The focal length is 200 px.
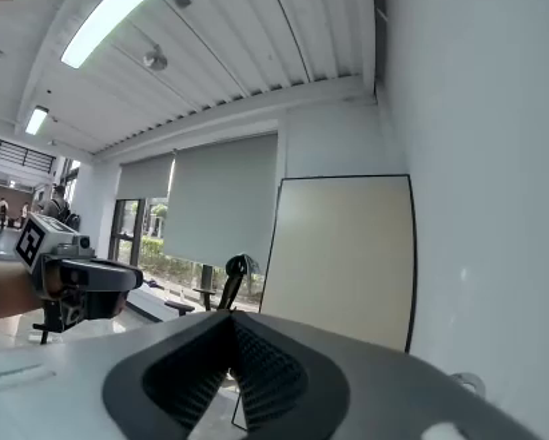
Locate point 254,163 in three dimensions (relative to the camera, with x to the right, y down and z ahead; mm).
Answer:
(-231, -682, 2376)

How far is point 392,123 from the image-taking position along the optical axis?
1553 millimetres

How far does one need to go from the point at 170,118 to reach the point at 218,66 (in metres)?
1.34

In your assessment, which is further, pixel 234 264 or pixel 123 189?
pixel 123 189

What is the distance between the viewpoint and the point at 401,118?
1.30m

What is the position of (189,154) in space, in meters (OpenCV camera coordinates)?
(-1.285, -1.010, 2.786)

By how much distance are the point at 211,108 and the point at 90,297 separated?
271.1cm

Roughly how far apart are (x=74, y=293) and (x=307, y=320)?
1225mm

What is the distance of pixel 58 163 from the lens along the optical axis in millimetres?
4070

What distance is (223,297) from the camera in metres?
1.60

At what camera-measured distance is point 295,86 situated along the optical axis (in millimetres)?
1981

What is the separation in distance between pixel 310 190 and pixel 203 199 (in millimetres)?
1627

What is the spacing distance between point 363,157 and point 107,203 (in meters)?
4.59

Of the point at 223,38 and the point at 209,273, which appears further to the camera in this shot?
the point at 209,273

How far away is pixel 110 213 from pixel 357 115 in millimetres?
4681

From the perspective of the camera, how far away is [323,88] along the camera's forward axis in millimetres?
1884

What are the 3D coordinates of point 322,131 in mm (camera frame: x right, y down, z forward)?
(503, -872, 1933)

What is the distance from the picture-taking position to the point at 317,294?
121.9 centimetres

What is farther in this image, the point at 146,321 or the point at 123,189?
the point at 123,189

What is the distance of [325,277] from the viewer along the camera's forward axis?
1.24 metres

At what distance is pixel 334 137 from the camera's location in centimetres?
188.8

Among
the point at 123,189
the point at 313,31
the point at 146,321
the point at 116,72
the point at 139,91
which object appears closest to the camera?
the point at 313,31

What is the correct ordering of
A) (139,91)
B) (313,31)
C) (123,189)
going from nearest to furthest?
(313,31)
(139,91)
(123,189)
